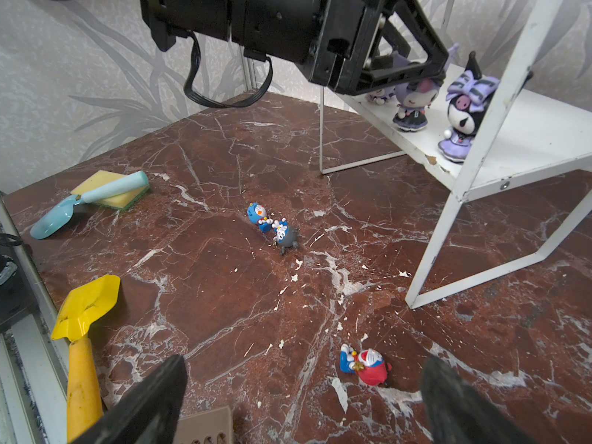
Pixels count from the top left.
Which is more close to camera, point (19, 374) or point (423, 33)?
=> Point (423, 33).
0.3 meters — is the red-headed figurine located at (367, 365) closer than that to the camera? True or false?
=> True.
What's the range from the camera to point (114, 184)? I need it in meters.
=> 0.442 meters.
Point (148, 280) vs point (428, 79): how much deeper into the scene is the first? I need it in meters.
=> 0.140 meters.
